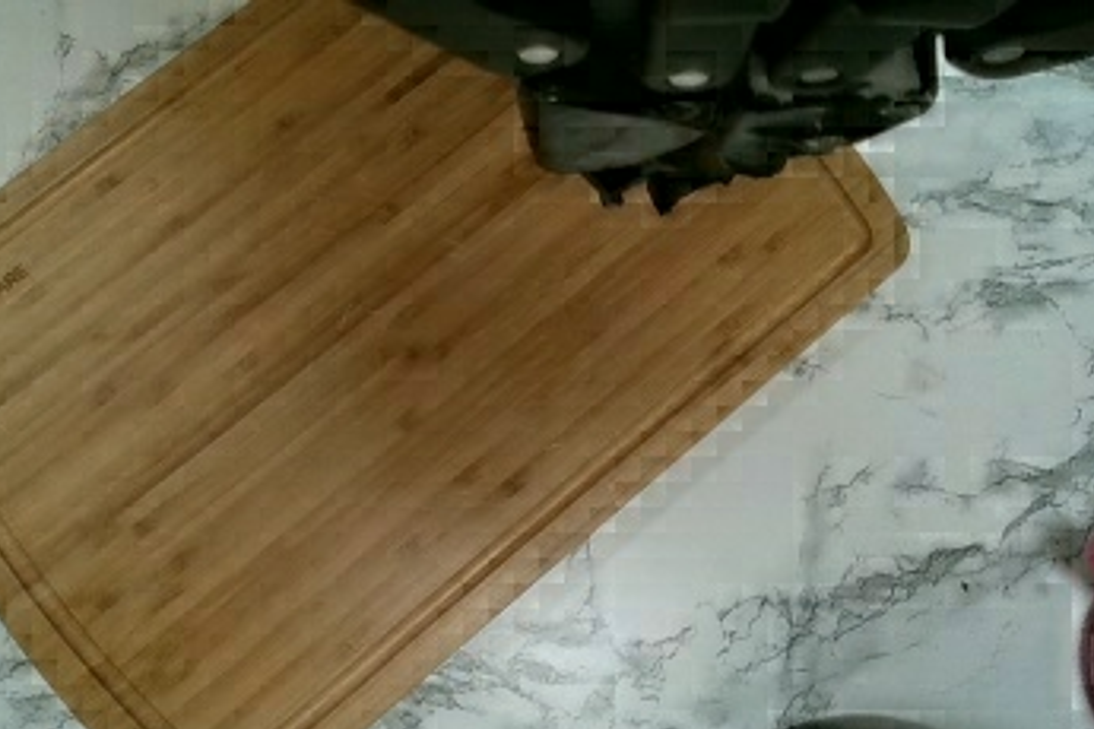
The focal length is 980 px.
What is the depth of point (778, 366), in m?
0.427
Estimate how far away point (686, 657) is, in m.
0.419
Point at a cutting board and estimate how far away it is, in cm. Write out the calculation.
Position in the image: (334, 429)
Opposite edges: (155, 77), (566, 551)
Size in the image = √((566 − 155)² + (551 − 77)²) = 627 px
Actual size ≈ 29.3 cm
Distance = focal length × actual size ÷ size in the image = 980 × 29.3 ÷ 627 = 45.8 cm
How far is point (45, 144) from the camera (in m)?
0.464
